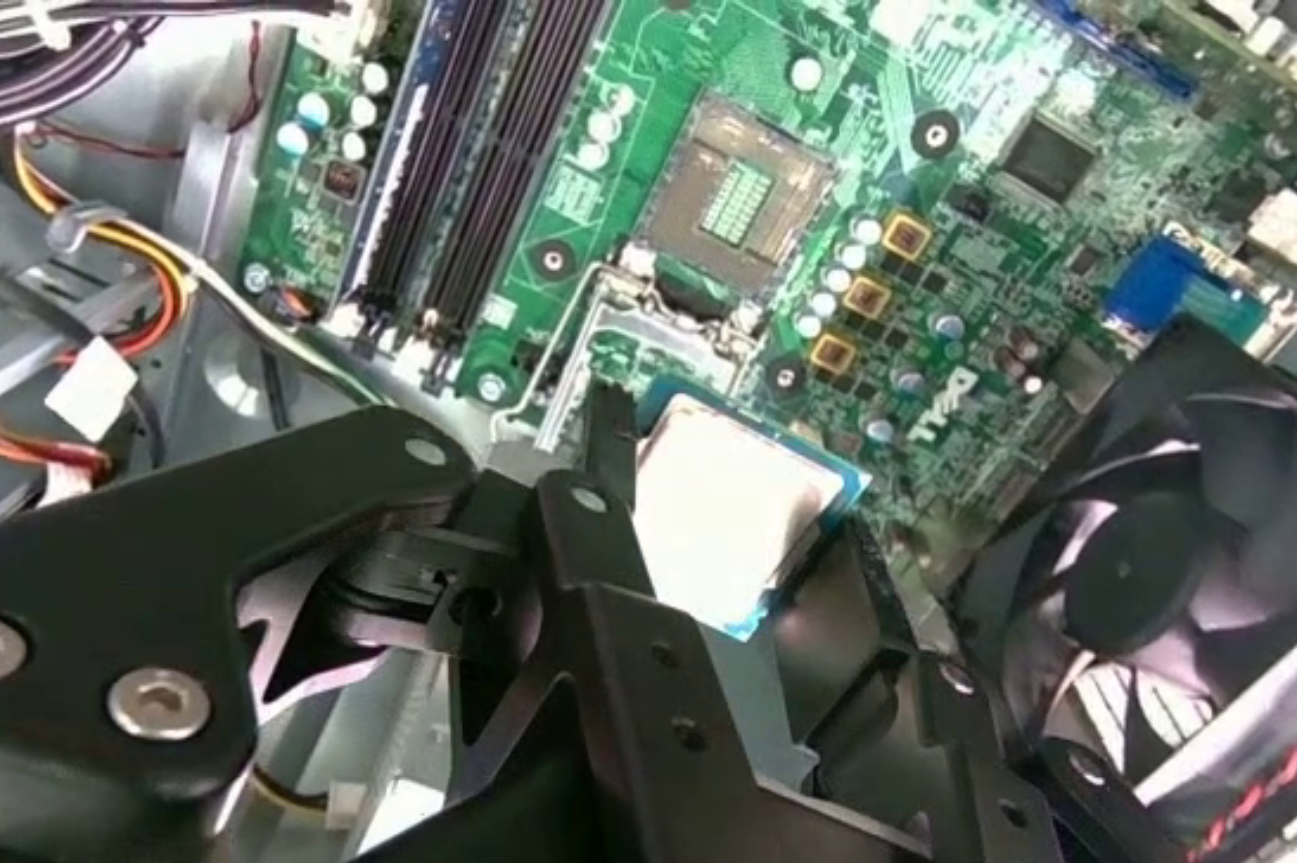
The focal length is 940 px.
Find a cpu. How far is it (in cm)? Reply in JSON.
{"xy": [736, 508], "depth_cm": 14.9}
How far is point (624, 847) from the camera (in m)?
0.070
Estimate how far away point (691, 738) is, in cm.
8.1
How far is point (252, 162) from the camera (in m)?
0.256
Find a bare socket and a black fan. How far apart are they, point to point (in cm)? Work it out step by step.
Bare socket: pixel (736, 188), depth ≈ 24.8 cm
Black fan: pixel (1186, 596), depth ≈ 18.0 cm
Difference in the image plane ≈ 13.3 cm
Depth difference = 24.8 - 18.0 = 6.8 cm
Total distance = √(difference in the image plane² + depth difference²) = √(13.3² + 6.8²) = 14.9 cm
